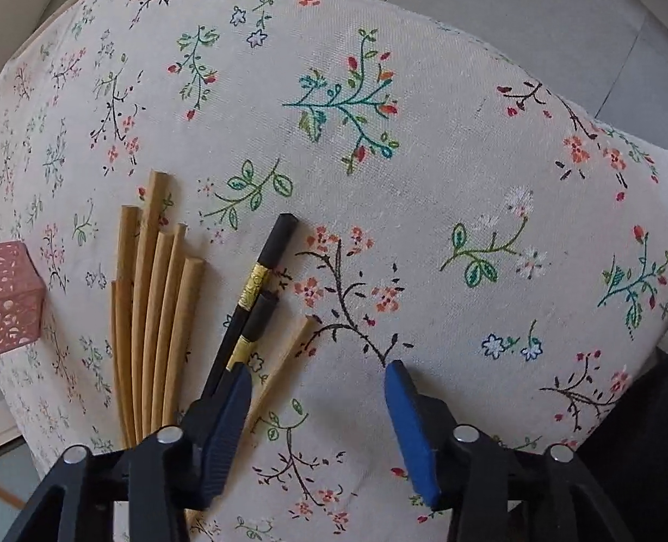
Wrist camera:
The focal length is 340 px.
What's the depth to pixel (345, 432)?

About 13.1 centimetres

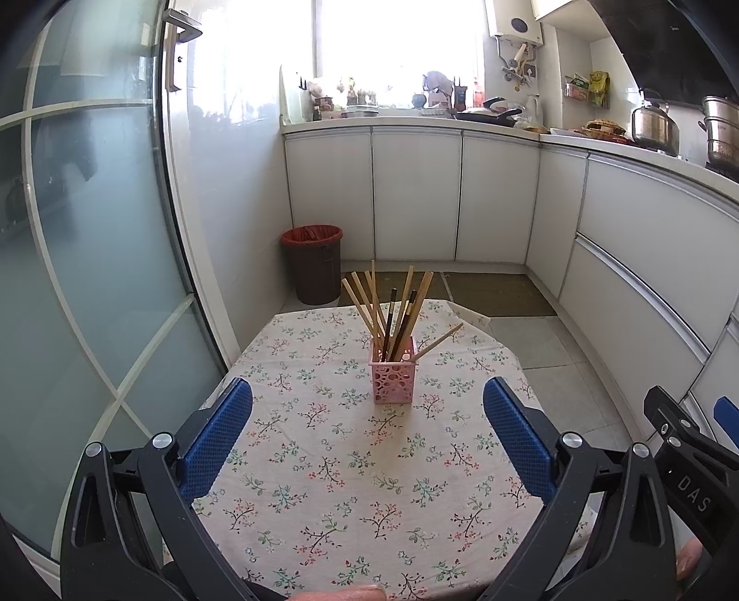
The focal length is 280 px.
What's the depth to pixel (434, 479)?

About 35.3 centimetres

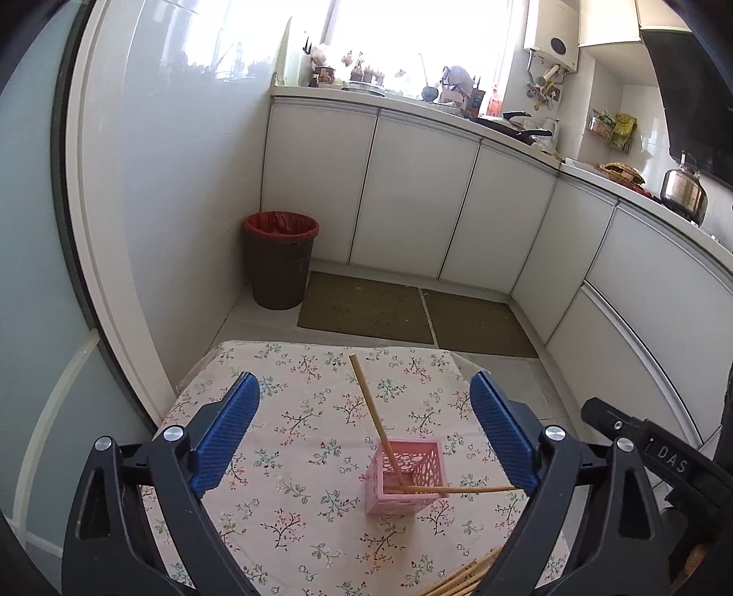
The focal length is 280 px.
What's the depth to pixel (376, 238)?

About 114.5 centimetres

